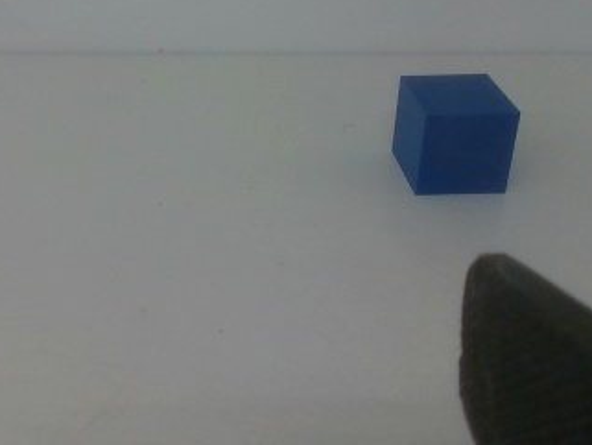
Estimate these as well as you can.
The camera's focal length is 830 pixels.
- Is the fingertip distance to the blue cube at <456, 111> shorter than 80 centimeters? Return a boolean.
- True
